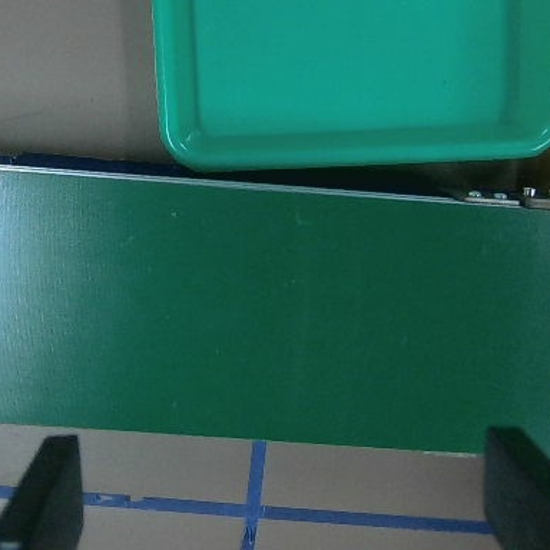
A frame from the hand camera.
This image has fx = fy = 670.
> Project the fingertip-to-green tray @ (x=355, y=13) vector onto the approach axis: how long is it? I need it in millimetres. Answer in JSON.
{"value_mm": 279}
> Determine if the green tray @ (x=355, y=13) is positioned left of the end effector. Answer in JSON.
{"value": false}
